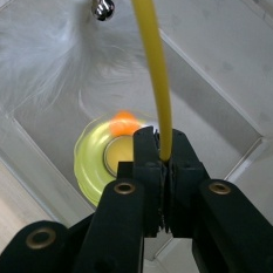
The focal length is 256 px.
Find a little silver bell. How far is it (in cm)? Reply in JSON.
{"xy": [102, 8], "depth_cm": 40.9}
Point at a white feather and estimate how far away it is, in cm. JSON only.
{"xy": [32, 56], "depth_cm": 40.2}
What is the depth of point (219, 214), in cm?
6.1
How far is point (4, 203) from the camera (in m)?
0.363
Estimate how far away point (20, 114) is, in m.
0.384
